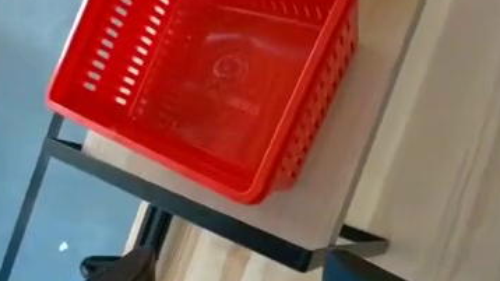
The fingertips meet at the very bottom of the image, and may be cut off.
Prompt: Need the left-right offset of the red basket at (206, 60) wrt the fingertips. (in m)
Response: It's 0.012 m left.

Prompt: How far should the end effector advance along its axis to be level with the red basket in m?
Response: The red basket: 0.199 m.

Prompt: Looking through the gripper camera, what's the vertical distance between the gripper's aim line and the red basket in m?
Response: You need 0.036 m up.

